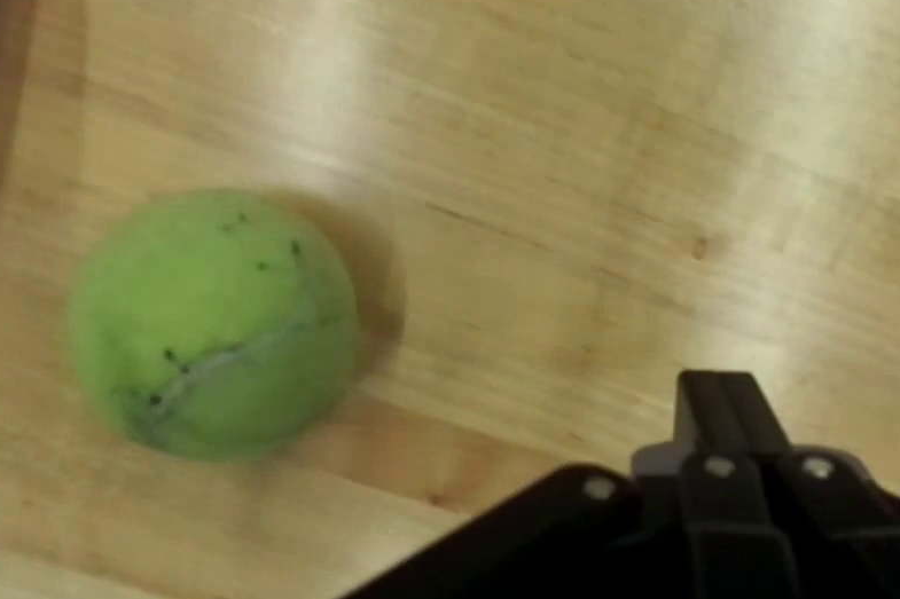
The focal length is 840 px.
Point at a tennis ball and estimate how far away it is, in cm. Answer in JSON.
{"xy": [212, 310], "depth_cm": 19.3}
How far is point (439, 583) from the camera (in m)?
0.097
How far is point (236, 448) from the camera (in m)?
0.208
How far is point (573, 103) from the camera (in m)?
0.235
